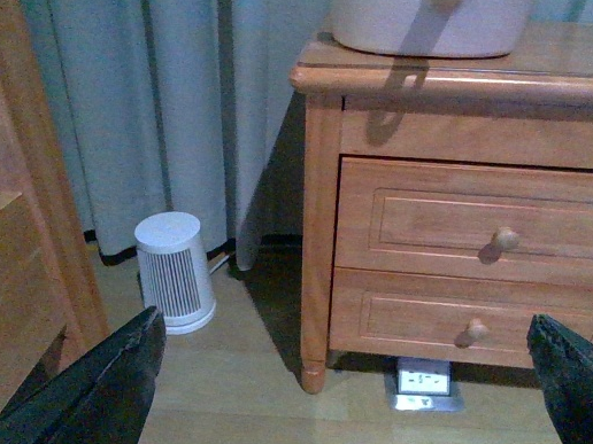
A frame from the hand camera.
Question: Given the spot at (303, 334) and the spot at (197, 116), return the one closer to the camera.
Answer: The spot at (303, 334) sits closer.

Question: What distance separates the spot at (492, 288) from the camera?
Answer: Estimated at 54.1 cm.

Question: Can you tell how far the spot at (199, 126) is from the camera?
Answer: The camera is 81.1 cm from the spot at (199, 126).

Question: camera to the spot at (124, 249) distance pls
Answer: Somewhere near 95.5 cm.

Question: Estimate, in the real 3D scene, the distance from the spot at (124, 249) to the spot at (199, 126).
Answer: They're about 32.5 cm apart.

Question: Work out how far the spot at (186, 203) is from the camera's viewpoint.
Answer: It's about 86.6 cm away.

